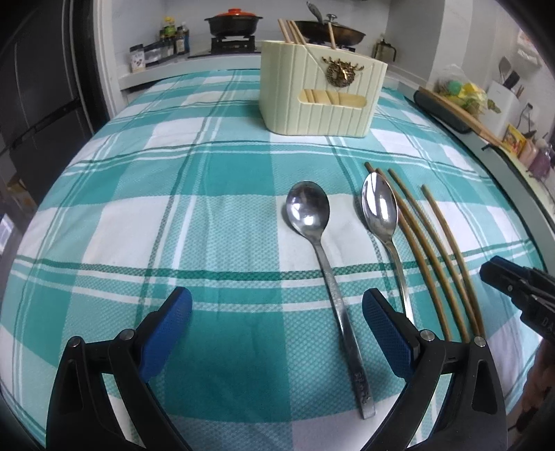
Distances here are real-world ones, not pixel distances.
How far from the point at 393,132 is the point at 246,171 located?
11.35 inches

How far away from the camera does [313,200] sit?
0.161m

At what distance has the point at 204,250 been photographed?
0.482 ft

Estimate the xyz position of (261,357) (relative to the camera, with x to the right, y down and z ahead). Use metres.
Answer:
(-0.008, 0.073, 0.107)

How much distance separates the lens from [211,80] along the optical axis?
45.6cm

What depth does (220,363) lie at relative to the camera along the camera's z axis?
10.2cm

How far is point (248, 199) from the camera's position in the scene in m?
0.183

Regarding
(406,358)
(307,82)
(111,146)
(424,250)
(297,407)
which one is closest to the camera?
(406,358)

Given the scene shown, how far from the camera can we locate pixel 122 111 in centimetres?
34.7

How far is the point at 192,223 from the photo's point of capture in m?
0.163

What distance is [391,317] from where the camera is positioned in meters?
0.080

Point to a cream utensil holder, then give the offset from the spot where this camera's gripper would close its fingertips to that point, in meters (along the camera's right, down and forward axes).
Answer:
(322, 93), offset (0.057, -0.200, 0.087)

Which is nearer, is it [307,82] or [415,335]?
[415,335]

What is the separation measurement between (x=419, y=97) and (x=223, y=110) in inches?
23.85

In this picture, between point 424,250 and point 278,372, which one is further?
point 424,250

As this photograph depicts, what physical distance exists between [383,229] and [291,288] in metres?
0.093

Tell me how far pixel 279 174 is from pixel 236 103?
0.224 m

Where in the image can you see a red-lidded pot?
[232,23]

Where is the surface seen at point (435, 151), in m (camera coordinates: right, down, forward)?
(0.301, -0.147, 0.299)
